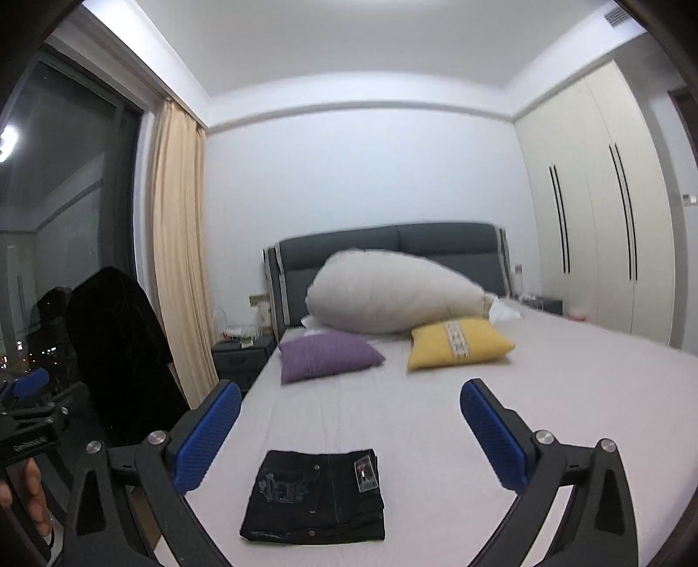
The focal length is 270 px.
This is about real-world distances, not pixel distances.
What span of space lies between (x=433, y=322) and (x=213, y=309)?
187.0 cm

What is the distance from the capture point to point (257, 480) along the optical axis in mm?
477

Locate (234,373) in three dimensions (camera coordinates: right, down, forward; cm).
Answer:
(-90.4, 57.3, 191.3)

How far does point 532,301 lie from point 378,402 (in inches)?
76.40

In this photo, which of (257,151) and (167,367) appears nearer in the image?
(167,367)

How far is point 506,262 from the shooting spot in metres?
2.245

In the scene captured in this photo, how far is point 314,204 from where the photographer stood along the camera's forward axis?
217.0 centimetres

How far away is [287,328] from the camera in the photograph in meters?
2.119

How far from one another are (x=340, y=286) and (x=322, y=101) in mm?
1744

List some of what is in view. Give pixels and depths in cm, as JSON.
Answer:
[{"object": "grey headboard", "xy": [393, 240], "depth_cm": 212.5}, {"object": "yellow cushion", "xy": [458, 345], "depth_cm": 103.0}, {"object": "big white pillow", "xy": [393, 292], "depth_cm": 146.1}, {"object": "purple cushion", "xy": [327, 356], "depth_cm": 113.3}]

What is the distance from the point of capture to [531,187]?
229.5cm

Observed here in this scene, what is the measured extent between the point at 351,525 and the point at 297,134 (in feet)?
8.451

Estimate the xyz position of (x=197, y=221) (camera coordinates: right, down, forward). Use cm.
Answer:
(-130.8, -67.0, 197.9)

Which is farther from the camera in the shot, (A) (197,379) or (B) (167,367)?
(A) (197,379)

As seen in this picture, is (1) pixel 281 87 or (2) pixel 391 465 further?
(1) pixel 281 87

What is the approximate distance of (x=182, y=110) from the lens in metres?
1.463

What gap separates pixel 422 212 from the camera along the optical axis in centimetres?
223.6

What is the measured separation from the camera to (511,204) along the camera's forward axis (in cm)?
230.3
